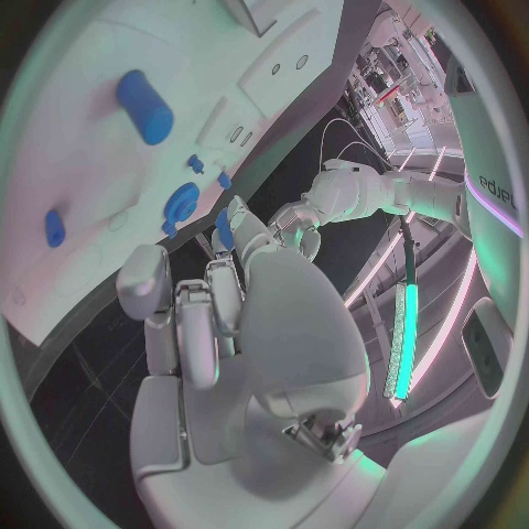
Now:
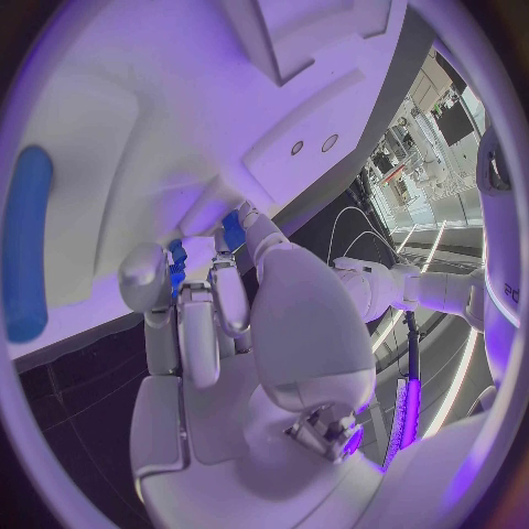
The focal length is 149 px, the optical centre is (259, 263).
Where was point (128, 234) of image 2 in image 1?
[163, 148]
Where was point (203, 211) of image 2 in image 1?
[214, 124]
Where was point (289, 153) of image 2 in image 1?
[270, 74]
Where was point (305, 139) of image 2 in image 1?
[281, 62]
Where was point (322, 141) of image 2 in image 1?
[295, 62]
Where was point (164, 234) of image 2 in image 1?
[186, 150]
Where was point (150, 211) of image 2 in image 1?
[180, 128]
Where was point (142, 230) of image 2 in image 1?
[173, 145]
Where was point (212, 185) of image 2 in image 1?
[219, 105]
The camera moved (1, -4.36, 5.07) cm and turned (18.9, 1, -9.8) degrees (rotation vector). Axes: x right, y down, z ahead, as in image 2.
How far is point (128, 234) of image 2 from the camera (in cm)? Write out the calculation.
Match in image 1: (163, 148)
Lens distortion: too large to triangulate
Depth by eye ≈ 7.5 cm
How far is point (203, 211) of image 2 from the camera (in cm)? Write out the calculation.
Match in image 1: (214, 124)
Lens distortion: too large to triangulate
Depth by eye ≈ 10.5 cm
